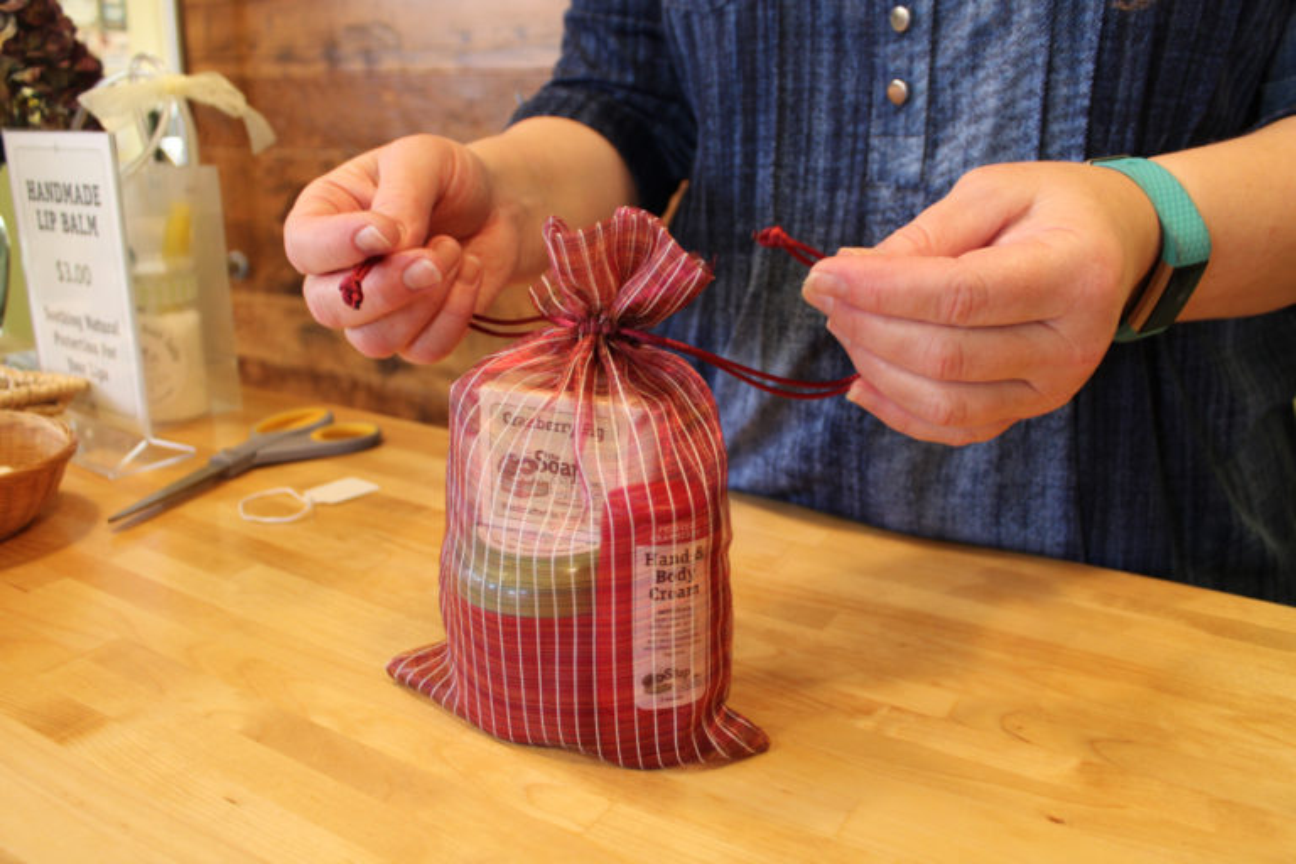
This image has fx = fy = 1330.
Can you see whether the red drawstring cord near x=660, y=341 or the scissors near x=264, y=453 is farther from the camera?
The scissors
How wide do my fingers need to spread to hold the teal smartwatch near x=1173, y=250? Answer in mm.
17 mm
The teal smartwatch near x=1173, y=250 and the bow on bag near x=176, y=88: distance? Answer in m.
0.544 m
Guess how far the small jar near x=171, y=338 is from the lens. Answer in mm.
769 mm
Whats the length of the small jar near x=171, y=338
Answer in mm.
94 mm
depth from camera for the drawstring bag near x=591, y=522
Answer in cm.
45.0 cm
